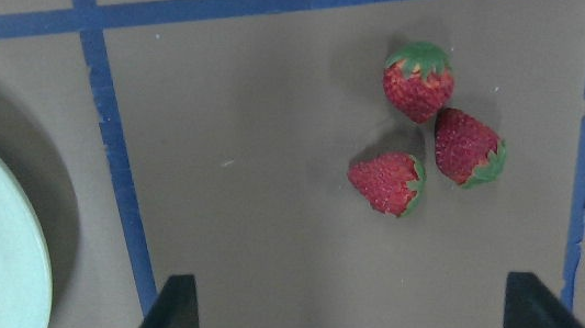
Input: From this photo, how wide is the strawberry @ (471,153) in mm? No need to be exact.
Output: 36
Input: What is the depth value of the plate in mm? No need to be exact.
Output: 240
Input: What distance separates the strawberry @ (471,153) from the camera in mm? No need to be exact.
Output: 235
